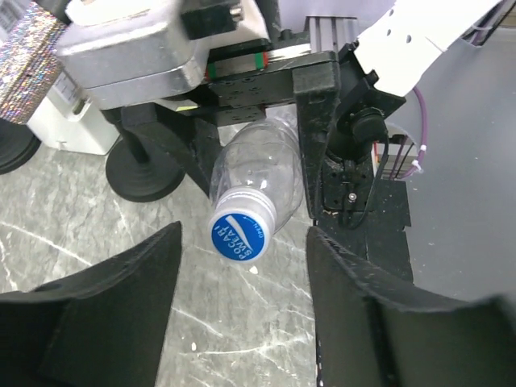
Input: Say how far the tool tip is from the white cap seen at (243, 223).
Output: 11 millimeters
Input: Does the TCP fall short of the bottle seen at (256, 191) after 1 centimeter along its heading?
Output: yes
